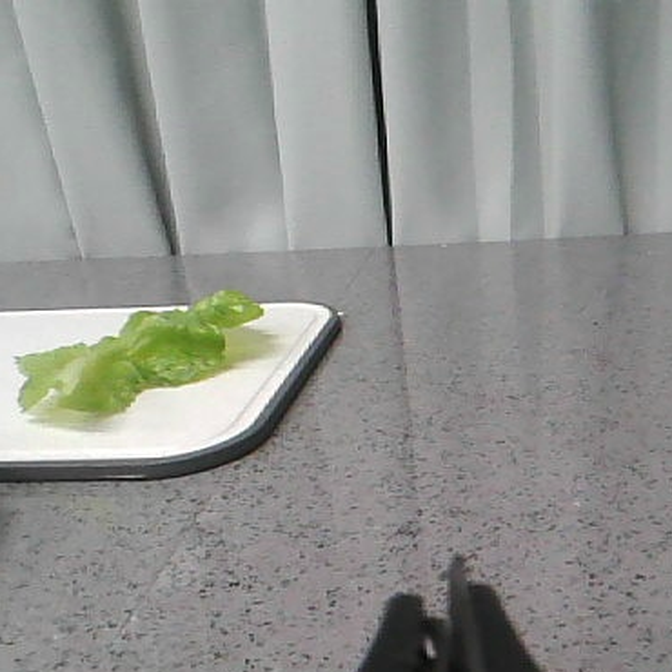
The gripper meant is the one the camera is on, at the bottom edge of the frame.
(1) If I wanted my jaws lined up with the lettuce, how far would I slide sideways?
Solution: Left by 14.8 cm
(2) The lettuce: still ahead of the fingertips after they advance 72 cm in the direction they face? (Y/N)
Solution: N
